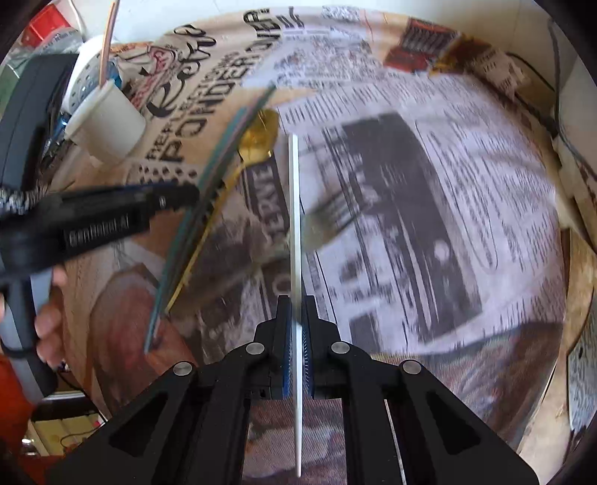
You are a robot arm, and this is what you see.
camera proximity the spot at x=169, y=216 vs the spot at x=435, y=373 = spot at x=435, y=373
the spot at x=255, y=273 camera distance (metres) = 0.145
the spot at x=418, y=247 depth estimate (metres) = 0.128
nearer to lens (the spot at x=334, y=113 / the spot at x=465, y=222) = spot at x=465, y=222
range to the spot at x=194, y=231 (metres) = 0.164
